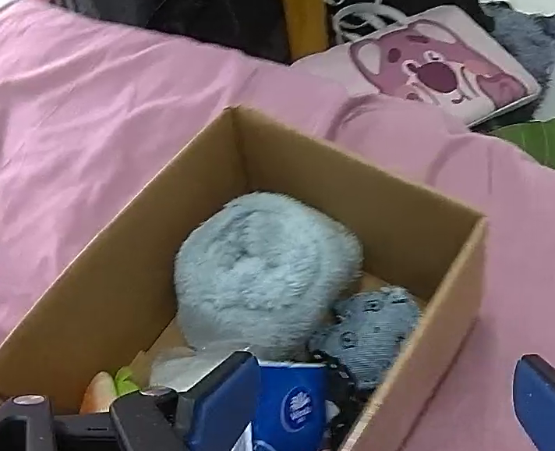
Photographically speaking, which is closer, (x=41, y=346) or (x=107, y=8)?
(x=41, y=346)

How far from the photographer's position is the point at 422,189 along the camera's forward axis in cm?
26.7

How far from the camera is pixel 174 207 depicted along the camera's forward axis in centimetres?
31.3

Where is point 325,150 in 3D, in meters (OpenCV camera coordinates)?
(0.024, -0.038, 0.295)

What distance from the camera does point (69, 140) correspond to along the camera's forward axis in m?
0.484

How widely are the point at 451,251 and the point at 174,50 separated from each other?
0.350 m

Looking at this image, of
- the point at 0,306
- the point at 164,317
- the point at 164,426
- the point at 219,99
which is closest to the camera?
the point at 164,426

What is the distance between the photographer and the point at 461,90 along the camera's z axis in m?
0.976

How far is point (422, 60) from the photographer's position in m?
1.015

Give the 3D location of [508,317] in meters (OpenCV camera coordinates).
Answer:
(0.131, 0.053, 0.313)

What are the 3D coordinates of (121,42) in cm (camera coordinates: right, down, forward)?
(-15.9, -17.7, 54.3)

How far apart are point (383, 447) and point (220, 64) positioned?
35.8 cm

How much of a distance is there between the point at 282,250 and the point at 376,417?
0.101 m

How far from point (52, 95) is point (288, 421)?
1.370 ft

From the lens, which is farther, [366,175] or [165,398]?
[366,175]

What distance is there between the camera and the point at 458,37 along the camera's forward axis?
106.0 cm

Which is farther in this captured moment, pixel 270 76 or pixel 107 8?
pixel 107 8

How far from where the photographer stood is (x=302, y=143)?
303 millimetres

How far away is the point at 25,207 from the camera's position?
44.5 cm

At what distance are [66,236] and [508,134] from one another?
84.0 centimetres

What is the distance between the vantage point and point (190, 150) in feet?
1.005

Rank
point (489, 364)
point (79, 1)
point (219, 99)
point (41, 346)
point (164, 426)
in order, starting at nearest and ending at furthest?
point (164, 426)
point (41, 346)
point (489, 364)
point (219, 99)
point (79, 1)

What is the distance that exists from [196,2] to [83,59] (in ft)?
2.328
